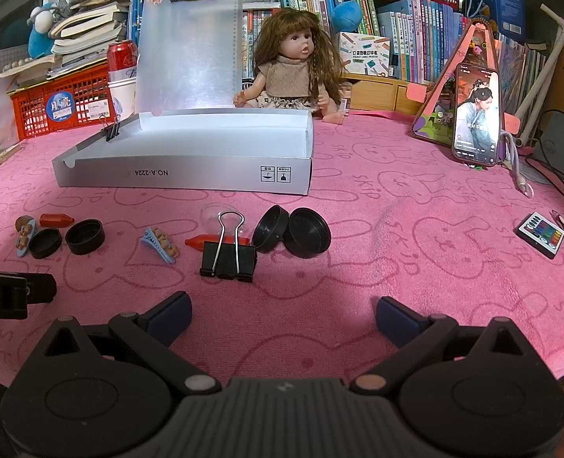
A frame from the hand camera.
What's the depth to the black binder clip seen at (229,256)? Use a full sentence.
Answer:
The distance from the camera to the black binder clip seen at (229,256) is 7.0 in.
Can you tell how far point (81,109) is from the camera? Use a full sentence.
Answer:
Looking through the camera, point (81,109) is about 21.4 in away.
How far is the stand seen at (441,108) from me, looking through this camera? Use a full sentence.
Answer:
The picture puts the stand seen at (441,108) at a depth of 16.9 in.
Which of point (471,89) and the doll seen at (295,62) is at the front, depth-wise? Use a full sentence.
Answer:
Between point (471,89) and the doll seen at (295,62), the lens is nearest to point (471,89).
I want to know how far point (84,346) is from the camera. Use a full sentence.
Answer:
The camera sees point (84,346) at a depth of 2.4 in.
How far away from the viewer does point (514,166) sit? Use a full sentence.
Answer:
The depth of point (514,166) is 14.5 in.
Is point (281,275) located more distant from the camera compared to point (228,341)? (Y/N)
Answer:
Y
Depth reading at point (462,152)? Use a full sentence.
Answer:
Point (462,152) is at a depth of 14.8 in.
